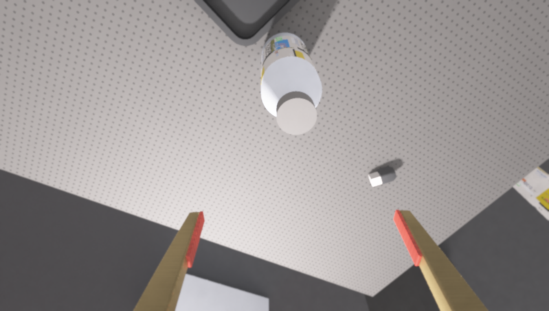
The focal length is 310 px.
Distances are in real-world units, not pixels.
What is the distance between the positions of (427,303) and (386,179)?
1.232 meters

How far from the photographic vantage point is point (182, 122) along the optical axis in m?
0.398

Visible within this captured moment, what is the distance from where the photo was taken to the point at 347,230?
52.2 cm

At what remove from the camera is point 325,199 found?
1.576ft

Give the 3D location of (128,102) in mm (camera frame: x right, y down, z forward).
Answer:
(-181, -66, 379)

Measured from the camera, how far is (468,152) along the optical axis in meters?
0.439

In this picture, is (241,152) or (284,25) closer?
(284,25)

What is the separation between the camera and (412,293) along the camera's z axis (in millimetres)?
1405

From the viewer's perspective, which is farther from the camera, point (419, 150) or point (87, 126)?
point (419, 150)

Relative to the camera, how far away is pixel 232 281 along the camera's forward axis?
1865 mm

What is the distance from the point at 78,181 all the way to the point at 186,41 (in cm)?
27.1

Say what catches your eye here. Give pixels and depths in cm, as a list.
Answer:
- bottle [290,83]: 23.7 cm
- plug [382,175]: 43.4 cm

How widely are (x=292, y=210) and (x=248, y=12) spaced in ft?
0.978

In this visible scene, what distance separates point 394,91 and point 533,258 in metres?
2.133

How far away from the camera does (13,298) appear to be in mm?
1889

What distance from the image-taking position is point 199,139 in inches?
16.24

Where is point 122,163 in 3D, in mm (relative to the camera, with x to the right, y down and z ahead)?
(-214, 11, 430)

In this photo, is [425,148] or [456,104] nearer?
[456,104]
